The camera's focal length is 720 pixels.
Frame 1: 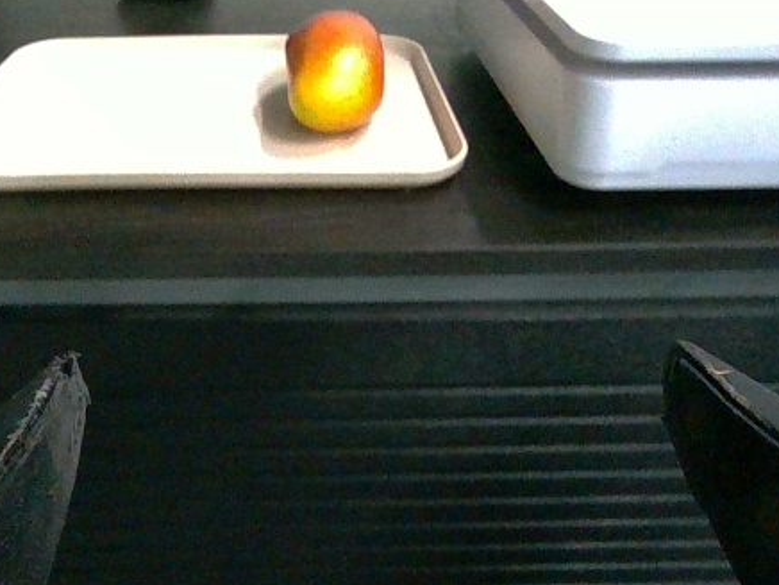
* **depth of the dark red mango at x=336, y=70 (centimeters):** 40.2
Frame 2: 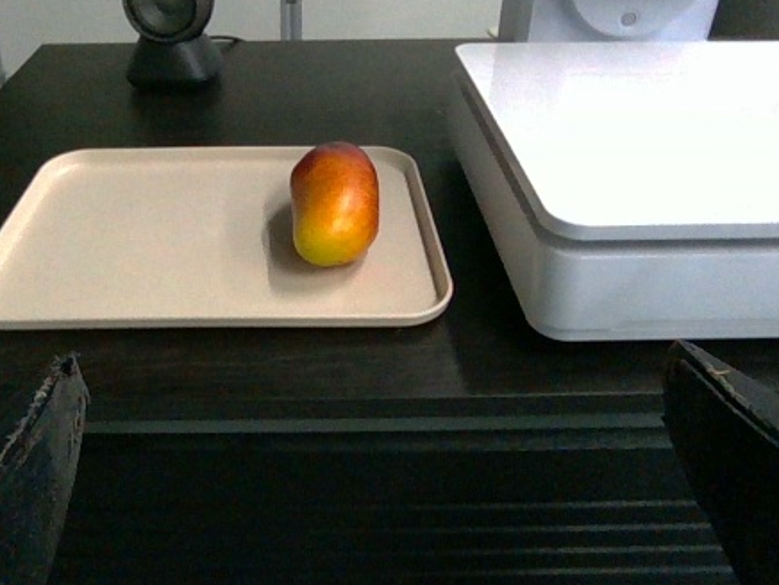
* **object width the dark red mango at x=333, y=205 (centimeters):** 5.8
